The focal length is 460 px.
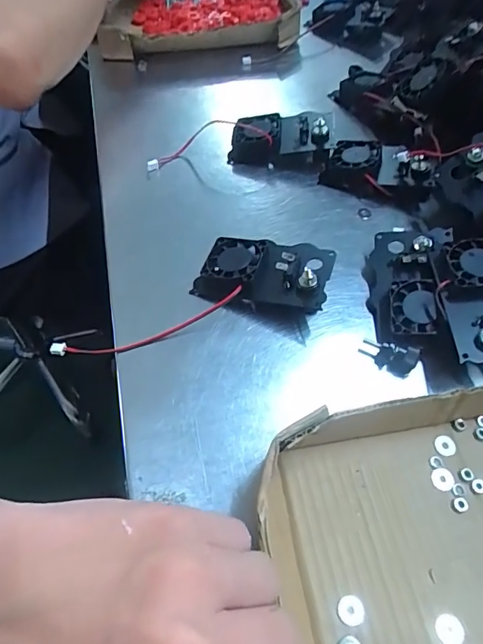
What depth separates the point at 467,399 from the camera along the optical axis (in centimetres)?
25.8

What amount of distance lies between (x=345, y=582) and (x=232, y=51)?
1.587 feet

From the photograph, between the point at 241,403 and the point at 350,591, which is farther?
the point at 241,403

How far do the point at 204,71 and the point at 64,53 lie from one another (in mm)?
161

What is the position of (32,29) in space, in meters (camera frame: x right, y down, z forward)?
(-0.145, -0.203, 0.321)

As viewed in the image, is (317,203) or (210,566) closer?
(210,566)

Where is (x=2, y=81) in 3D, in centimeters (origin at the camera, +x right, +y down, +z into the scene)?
(-16.9, -17.0, 32.7)

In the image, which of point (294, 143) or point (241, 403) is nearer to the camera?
point (241, 403)

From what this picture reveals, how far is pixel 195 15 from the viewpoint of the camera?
48.1cm

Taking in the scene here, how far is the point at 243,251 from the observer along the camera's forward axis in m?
0.324

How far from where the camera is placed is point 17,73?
327mm

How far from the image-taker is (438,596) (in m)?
0.227

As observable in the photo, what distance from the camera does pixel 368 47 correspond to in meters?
0.500

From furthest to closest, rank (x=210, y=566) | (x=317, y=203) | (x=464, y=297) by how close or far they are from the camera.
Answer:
(x=317, y=203) → (x=464, y=297) → (x=210, y=566)

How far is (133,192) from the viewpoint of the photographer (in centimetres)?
39.9

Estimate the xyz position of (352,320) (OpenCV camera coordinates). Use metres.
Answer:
(0.076, -0.001, 0.316)

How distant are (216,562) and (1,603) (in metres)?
0.063

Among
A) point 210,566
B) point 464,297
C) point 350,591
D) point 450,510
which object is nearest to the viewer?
point 210,566

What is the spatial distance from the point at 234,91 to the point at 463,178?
267mm

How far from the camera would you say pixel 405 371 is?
0.960 ft

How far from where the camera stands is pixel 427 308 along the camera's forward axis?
299 mm

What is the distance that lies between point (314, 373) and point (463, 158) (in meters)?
0.191

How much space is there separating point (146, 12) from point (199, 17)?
0.193ft
